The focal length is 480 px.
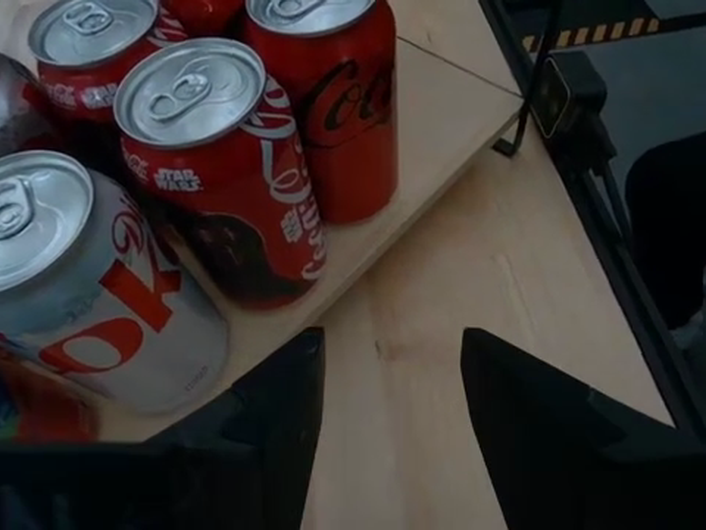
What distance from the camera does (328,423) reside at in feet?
0.885

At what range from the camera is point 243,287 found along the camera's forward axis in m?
0.215

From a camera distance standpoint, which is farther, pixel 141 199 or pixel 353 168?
pixel 353 168

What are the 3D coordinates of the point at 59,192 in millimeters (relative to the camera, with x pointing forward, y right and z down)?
(144, -90, -22)

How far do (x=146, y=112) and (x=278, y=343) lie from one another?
0.390 ft

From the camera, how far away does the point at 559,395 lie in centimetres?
7.2

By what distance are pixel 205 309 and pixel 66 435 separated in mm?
80

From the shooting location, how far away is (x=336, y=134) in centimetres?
20.5

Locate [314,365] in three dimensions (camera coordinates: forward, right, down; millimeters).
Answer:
(87, -7, 18)

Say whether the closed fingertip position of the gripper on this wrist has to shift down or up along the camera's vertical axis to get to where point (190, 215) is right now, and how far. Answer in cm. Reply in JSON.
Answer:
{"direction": "up", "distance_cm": 3.8}

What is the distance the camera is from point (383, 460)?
25.7cm

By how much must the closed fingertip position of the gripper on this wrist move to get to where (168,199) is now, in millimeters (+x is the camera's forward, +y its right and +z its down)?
(54, -73, -43)

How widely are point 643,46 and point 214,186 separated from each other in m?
1.866

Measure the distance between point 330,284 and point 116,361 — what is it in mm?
110

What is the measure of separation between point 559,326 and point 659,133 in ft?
4.586

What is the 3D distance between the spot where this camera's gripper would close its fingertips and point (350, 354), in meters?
0.183

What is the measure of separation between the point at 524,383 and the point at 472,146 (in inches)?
9.81

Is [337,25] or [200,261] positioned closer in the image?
[337,25]

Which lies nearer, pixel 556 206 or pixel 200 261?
pixel 200 261

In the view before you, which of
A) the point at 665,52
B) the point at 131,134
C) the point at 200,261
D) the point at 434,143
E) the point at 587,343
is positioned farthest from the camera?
the point at 665,52

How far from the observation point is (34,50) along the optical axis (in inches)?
7.27

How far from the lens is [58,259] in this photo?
133 mm

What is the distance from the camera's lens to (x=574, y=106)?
1.023 feet

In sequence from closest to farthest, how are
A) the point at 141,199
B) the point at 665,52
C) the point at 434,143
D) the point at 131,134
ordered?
the point at 131,134
the point at 141,199
the point at 434,143
the point at 665,52

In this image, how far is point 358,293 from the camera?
0.309 m

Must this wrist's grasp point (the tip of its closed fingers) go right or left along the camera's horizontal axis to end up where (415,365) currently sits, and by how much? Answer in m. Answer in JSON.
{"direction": "right", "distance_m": 0.027}

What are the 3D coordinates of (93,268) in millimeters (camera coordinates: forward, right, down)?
(139, -76, 1)
